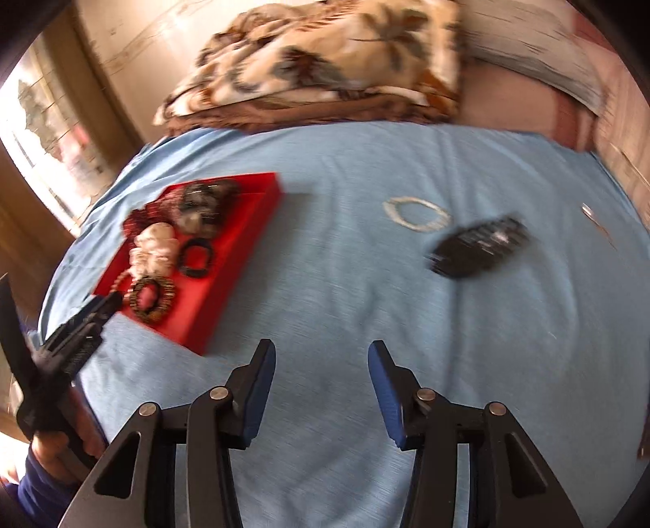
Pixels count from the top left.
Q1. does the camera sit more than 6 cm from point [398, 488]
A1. yes

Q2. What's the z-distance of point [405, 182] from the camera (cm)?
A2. The camera is 29.0 cm from point [405, 182].

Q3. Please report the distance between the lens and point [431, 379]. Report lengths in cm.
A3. Maybe 16.3 cm.

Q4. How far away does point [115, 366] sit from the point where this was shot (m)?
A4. Roughly 0.219 m from the viewpoint.

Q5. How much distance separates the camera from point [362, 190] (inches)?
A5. Roughly 11.6 in from the viewpoint.

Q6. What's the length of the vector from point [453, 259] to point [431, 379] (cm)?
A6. Around 9.8 cm, point to point.

